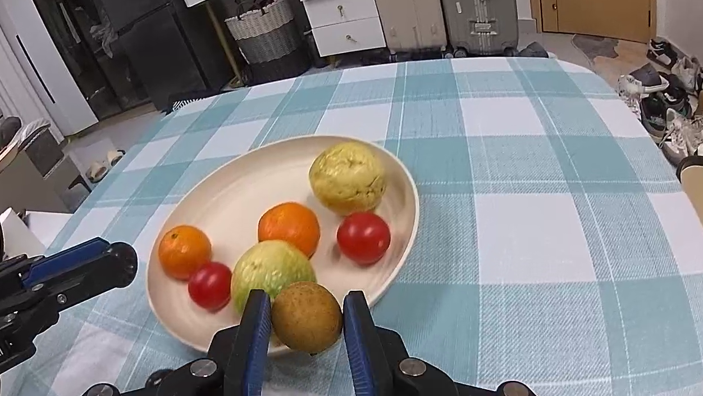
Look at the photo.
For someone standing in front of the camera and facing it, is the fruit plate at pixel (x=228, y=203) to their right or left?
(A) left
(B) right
B
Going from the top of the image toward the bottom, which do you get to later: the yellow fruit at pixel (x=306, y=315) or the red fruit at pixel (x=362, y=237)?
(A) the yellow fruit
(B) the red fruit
A
